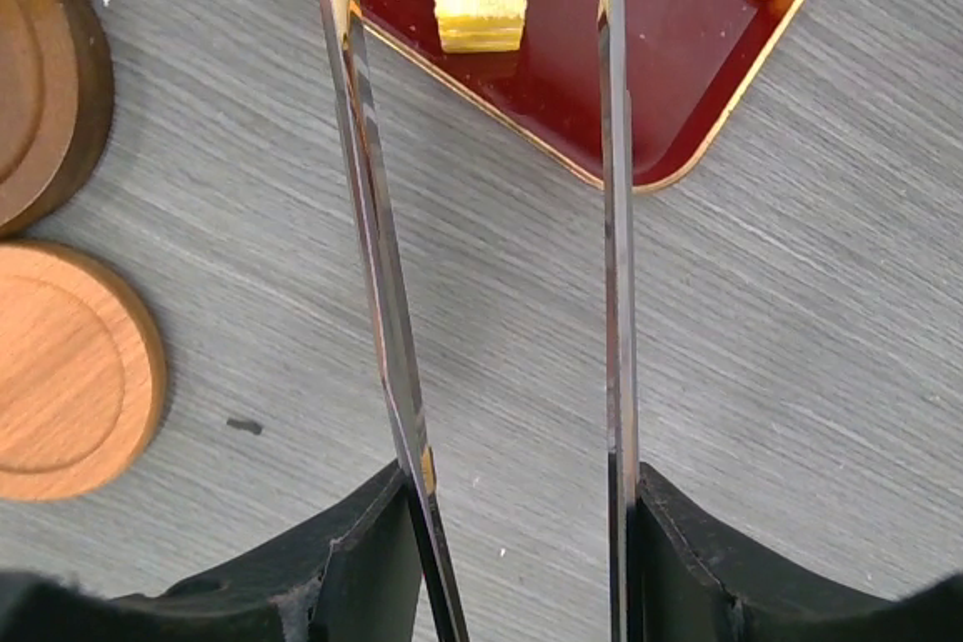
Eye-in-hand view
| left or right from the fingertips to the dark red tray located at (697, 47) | right |
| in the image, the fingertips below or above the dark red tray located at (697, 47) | below |
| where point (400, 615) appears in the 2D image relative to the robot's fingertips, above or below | below |
